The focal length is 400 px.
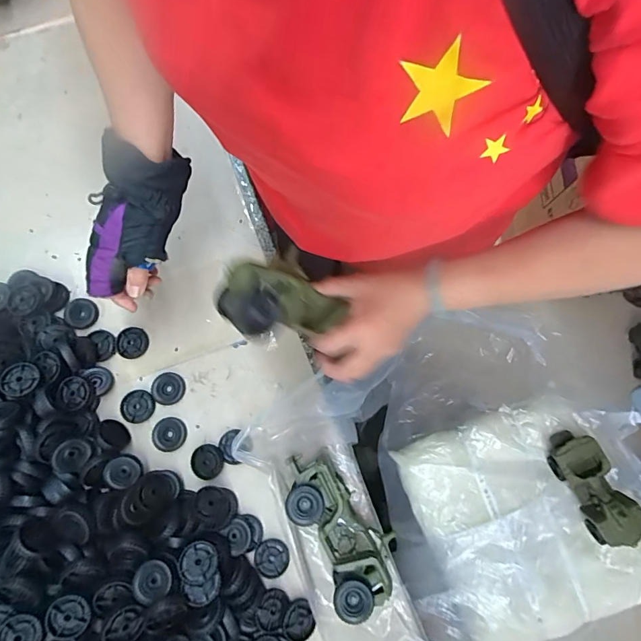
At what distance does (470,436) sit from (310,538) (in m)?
0.38

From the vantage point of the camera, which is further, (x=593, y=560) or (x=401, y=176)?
(x=593, y=560)

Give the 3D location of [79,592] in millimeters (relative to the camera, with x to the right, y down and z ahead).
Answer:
(-265, 300, 450)

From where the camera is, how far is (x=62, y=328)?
1.864 feet

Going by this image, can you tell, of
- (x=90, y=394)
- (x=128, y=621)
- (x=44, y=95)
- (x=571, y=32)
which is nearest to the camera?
(x=571, y=32)

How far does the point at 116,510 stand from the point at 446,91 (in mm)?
538

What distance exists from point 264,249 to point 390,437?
0.46 meters

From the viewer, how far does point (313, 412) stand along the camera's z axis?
539mm

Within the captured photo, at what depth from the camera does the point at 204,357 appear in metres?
0.58

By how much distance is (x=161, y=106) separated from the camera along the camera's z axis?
1.344 ft

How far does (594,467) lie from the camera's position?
2.245 ft

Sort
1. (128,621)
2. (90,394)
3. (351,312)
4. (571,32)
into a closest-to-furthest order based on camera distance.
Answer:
(571,32)
(351,312)
(128,621)
(90,394)

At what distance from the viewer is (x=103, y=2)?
0.34 metres

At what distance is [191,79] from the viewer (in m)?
0.23

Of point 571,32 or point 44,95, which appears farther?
point 44,95

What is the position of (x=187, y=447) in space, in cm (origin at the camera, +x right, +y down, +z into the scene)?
(-18.0, 17.2, 54.8)

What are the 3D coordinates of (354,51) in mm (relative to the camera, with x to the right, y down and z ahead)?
(15, -119, 173)

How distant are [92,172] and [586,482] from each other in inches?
38.59

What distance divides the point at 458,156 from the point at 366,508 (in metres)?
0.47

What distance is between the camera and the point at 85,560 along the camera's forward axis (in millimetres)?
454

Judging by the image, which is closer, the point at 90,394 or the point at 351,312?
the point at 351,312

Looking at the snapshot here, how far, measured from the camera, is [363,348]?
40.4 centimetres

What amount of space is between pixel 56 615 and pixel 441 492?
0.59 m
